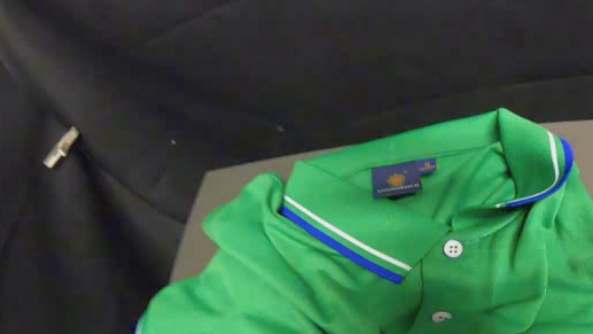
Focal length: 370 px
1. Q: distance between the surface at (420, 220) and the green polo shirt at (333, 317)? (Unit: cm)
It comes to 8.1 cm.
